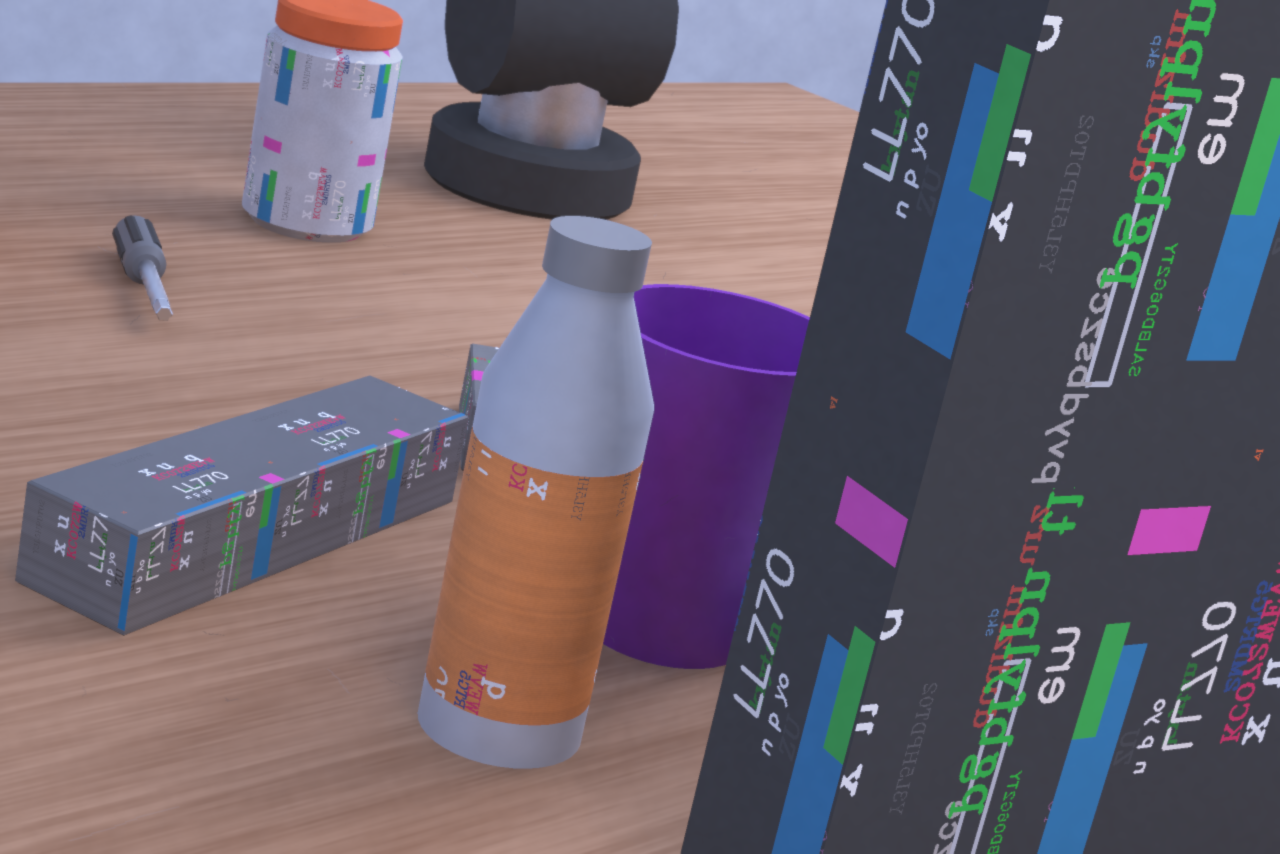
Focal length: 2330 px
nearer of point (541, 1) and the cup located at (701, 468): the cup located at (701, 468)
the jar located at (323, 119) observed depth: 44.6 inches
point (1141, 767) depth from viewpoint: 25.0 inches
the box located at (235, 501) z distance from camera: 29.9 inches
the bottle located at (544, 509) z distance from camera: 26.6 inches
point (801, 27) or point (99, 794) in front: point (99, 794)
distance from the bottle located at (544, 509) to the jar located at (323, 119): 19.9 inches
